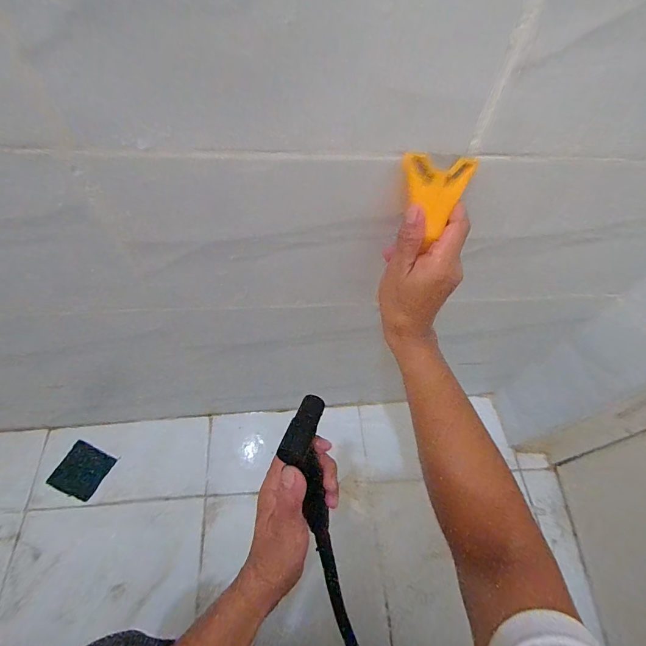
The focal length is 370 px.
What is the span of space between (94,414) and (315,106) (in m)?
0.70

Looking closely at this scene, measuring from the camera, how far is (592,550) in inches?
24.04

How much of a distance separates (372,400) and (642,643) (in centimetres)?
50.8

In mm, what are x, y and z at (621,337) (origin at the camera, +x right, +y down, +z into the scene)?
(417, 20, 522)

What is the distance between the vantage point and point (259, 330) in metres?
0.69

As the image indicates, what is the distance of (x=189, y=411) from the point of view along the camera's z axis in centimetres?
72.8

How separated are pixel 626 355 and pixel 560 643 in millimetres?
453

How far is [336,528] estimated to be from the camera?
678 mm

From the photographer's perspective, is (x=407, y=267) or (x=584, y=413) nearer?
(x=407, y=267)

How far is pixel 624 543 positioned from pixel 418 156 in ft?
2.14

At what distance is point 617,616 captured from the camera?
56.5 cm

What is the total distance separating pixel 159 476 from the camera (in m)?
0.70

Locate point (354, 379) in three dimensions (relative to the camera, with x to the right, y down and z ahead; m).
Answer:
(0.064, 0.114, 0.746)

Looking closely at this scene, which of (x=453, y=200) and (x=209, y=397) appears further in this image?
(x=209, y=397)

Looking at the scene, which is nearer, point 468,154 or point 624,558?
point 468,154

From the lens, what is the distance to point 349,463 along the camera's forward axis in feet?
2.38

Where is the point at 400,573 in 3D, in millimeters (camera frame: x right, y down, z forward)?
(128, 412, 613)

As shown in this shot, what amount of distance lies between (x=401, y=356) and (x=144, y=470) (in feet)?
1.96

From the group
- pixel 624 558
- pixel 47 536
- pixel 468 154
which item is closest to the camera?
pixel 468 154

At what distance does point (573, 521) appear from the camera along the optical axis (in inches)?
25.61

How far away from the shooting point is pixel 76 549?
627 millimetres

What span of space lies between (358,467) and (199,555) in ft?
1.02

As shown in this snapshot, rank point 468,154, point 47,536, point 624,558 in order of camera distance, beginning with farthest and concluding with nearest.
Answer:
1. point 47,536
2. point 624,558
3. point 468,154
